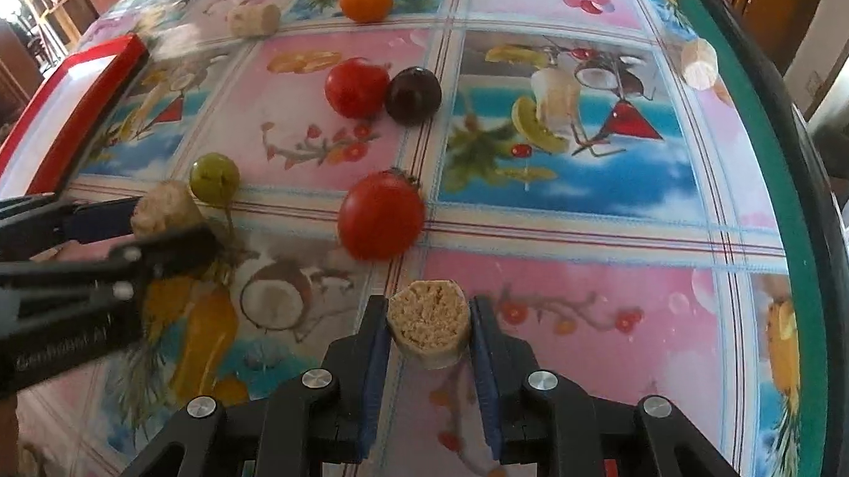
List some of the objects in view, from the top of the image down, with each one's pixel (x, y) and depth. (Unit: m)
red tomato: [355, 88], 0.172 m
green tomato: [214, 178], 0.157 m
red tomato: [382, 216], 0.129 m

